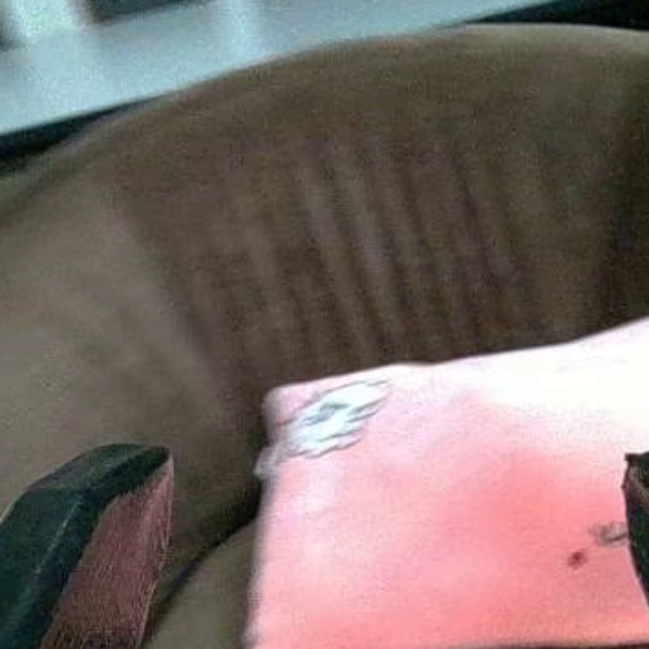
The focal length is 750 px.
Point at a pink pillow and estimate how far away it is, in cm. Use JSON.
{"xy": [441, 510], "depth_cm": 46.5}
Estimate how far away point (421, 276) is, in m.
0.625
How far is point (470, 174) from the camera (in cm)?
60.8
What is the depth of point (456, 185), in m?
0.610
